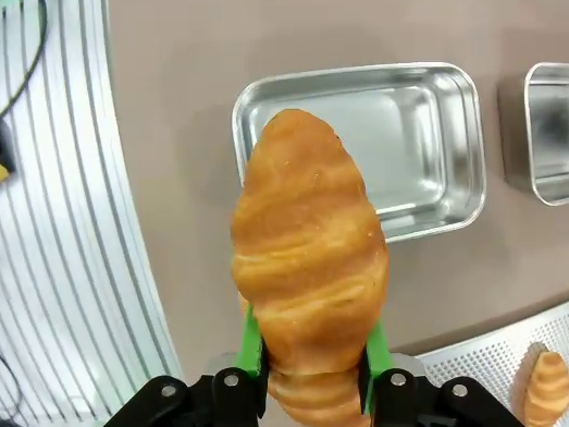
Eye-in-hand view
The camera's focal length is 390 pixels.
A grasp on the bread seen at 309,267 requires a jaw opening of about 4.9 centimeters.
The bread seen at 309,267 has a depth from the camera of 11.4 centimeters.
